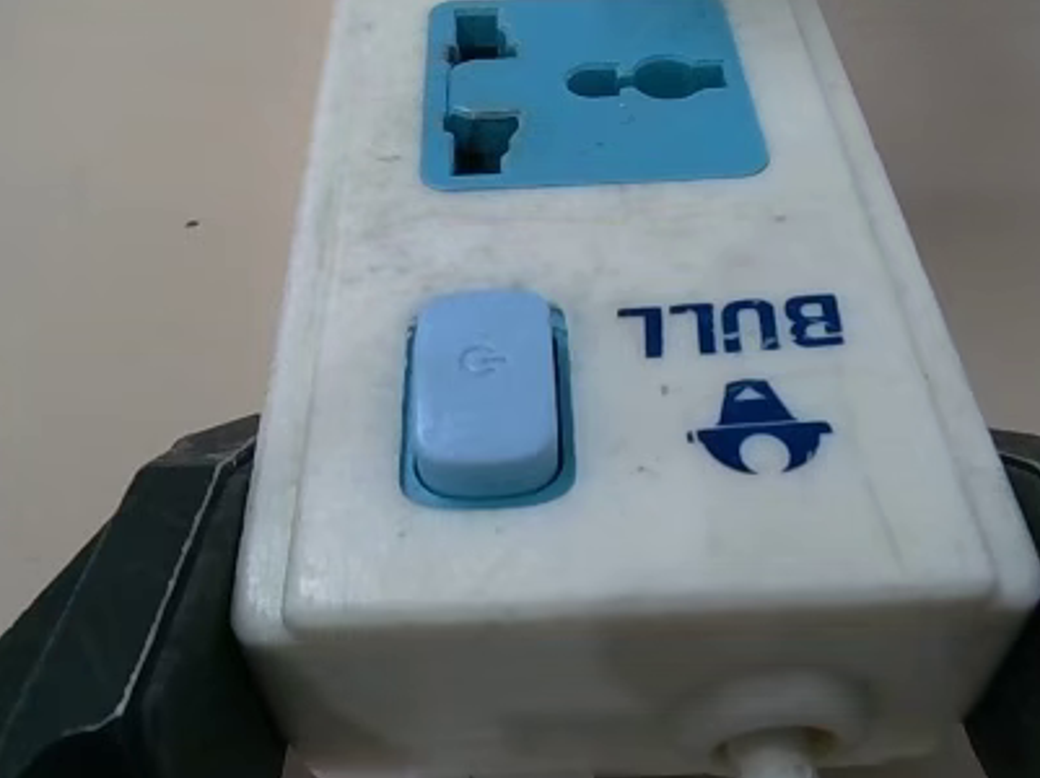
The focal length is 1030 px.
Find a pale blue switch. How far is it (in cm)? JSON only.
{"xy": [481, 400], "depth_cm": 7.2}
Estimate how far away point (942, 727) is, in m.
0.077
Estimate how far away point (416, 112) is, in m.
0.099
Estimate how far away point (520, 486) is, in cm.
7.0
